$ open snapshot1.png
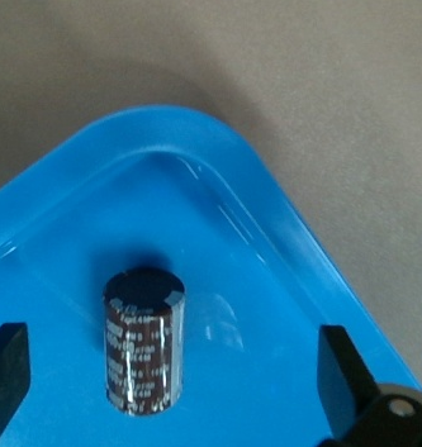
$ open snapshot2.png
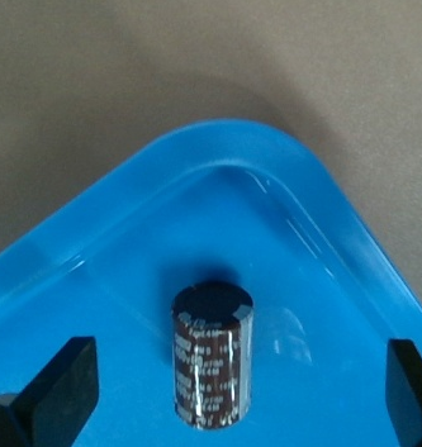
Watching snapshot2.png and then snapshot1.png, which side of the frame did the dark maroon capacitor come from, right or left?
right
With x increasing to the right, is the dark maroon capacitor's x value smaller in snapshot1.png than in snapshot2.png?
yes
